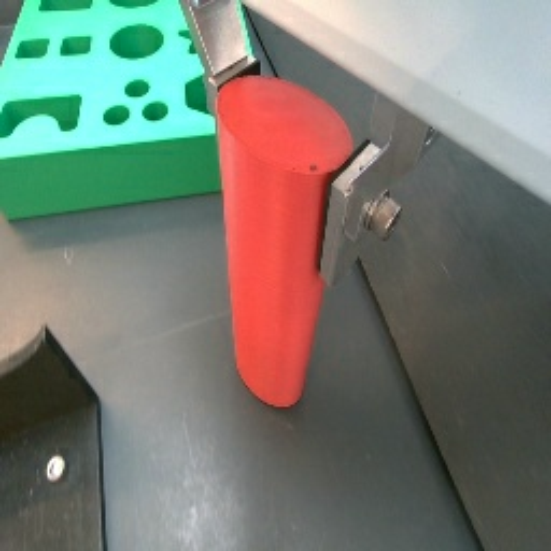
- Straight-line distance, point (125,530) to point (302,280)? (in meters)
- 0.152 meters
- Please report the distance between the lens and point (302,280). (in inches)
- 5.9 inches
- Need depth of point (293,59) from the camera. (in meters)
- 0.383 meters
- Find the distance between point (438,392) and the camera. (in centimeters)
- 22.1 centimeters
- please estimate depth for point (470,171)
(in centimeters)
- 22.8 centimeters
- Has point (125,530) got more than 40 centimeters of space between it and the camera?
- nope
